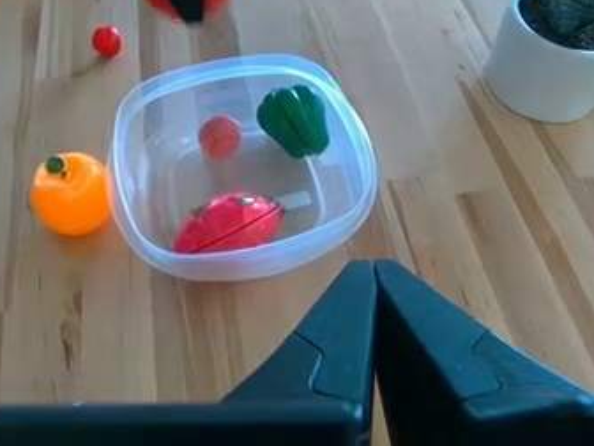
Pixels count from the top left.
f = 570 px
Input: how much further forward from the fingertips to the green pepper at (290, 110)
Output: Still 0.314 m.
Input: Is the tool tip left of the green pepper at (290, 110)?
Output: no
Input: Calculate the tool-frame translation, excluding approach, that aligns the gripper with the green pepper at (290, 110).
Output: Go 0.031 m to the left and 0.039 m down.
